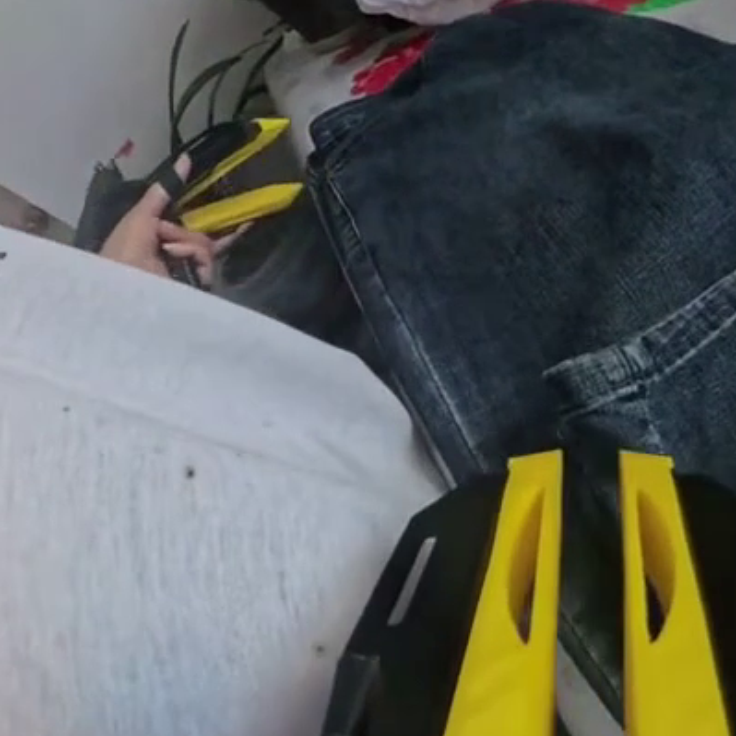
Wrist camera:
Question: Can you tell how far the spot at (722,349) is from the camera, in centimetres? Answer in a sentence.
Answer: From the viewpoint of this photo, the spot at (722,349) is 19 cm away.

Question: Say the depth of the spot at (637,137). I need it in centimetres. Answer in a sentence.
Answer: From where the picture was taken, the spot at (637,137) is about 26 cm away.

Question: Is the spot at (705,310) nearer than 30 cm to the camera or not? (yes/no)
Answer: Yes

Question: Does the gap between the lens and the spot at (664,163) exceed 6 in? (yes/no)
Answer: Yes

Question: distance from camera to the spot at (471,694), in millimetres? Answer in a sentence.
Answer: The camera is separated from the spot at (471,694) by 62 mm.

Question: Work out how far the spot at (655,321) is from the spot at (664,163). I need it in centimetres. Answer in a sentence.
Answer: The direct distance between the spot at (655,321) and the spot at (664,163) works out to 10 cm.

